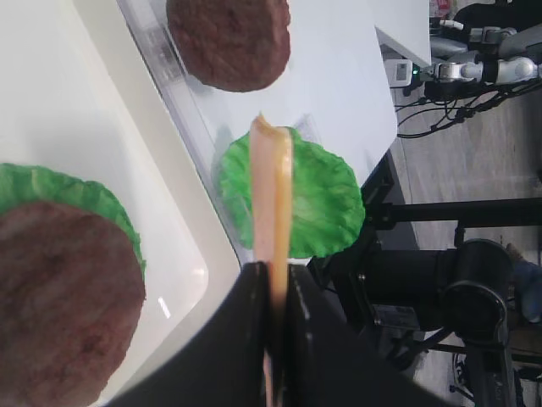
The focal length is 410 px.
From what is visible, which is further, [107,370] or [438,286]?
[438,286]

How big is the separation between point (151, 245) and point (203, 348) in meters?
0.207

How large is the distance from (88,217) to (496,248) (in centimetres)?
42.9

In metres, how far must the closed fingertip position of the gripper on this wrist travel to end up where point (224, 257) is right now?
0.185

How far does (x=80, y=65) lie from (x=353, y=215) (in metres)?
0.202

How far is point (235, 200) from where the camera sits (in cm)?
31.8

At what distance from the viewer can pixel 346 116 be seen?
0.518 metres

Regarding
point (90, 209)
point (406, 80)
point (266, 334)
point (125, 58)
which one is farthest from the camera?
point (406, 80)

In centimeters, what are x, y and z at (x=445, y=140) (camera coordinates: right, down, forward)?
(148.3, -38.0, 356.3)

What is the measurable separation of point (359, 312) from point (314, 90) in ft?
0.866

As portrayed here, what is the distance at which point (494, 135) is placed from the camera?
4015 millimetres

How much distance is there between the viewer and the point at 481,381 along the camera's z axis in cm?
46.7

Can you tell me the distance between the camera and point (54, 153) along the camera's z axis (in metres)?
0.226

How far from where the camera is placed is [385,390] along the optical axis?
61 mm

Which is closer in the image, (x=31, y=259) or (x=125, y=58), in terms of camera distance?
(x=31, y=259)

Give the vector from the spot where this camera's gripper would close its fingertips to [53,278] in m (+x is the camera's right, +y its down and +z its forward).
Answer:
(-0.094, 0.012, 0.058)

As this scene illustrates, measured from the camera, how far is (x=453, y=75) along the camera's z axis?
46.45 inches

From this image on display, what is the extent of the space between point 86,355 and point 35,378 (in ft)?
0.073

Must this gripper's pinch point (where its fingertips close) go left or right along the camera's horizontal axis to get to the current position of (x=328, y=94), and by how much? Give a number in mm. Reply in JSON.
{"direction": "right", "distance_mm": 64}

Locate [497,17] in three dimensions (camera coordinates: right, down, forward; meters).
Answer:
(0.990, -0.735, 1.838)

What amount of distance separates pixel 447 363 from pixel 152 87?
3.399 metres

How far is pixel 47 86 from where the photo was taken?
0.226m

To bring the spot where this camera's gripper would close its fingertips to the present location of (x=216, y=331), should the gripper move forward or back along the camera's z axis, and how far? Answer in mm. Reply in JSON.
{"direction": "back", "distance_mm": 40}

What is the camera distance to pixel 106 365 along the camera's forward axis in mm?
196

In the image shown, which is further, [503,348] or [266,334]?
[503,348]

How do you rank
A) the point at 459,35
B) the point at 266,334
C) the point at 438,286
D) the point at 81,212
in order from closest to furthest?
the point at 266,334 < the point at 81,212 < the point at 438,286 < the point at 459,35

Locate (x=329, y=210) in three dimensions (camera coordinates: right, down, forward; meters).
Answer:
(0.043, 0.019, 0.310)
